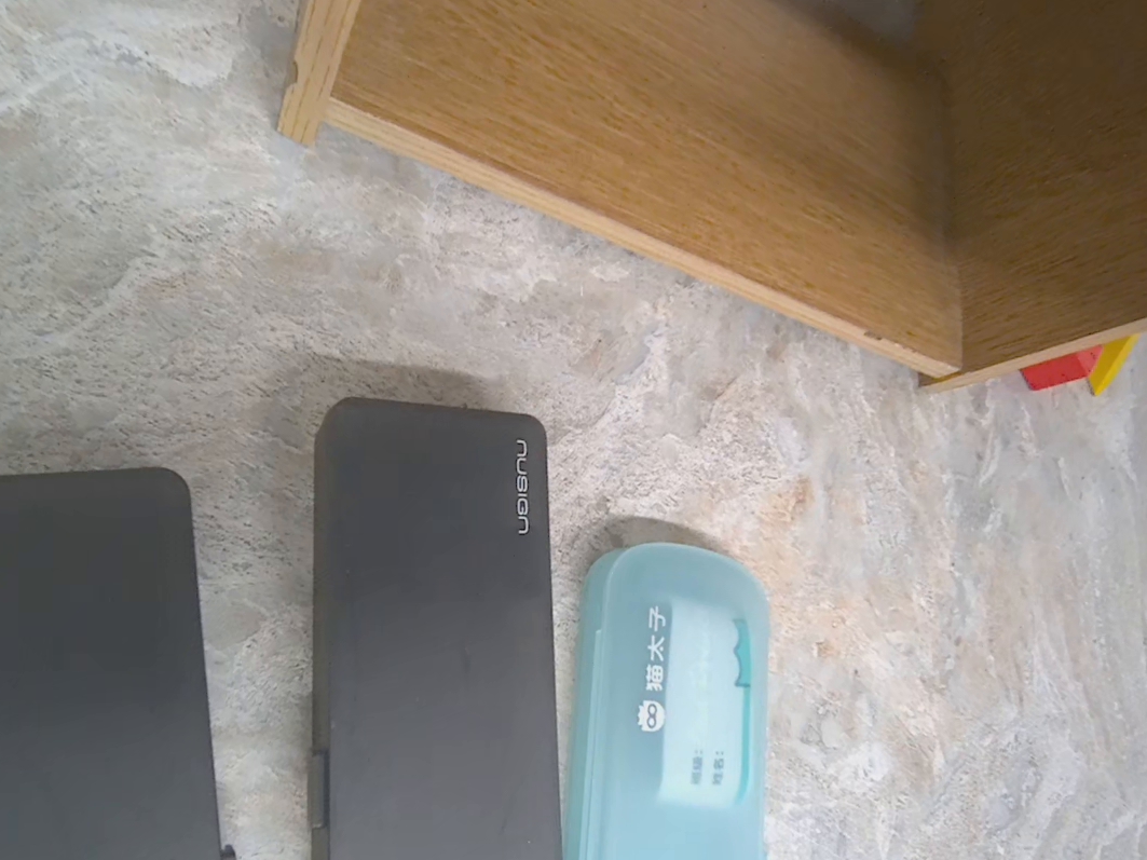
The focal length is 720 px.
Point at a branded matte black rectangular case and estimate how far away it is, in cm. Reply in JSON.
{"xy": [437, 817], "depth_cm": 19.7}
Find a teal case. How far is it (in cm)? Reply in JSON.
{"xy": [674, 624], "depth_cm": 24.8}
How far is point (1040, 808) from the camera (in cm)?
35.6
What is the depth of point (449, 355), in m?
0.241
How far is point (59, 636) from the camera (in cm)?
16.1
